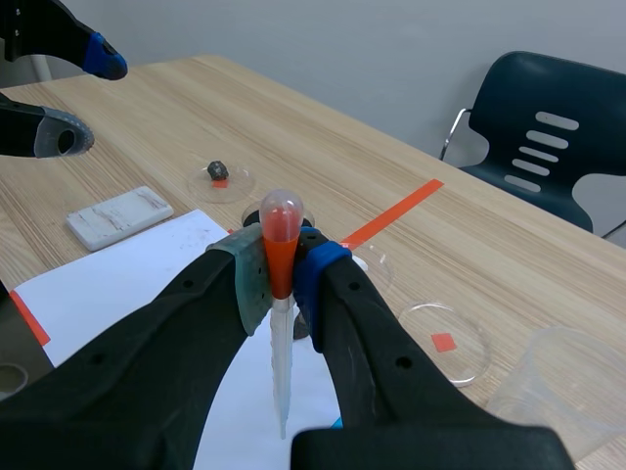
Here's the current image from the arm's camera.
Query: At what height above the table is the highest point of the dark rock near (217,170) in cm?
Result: Its top is 2.4 centimetres up.
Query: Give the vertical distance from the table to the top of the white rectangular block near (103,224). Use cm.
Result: It reaches 1.5 centimetres.
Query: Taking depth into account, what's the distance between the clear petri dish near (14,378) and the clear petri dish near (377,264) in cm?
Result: Roughly 35.6 centimetres.
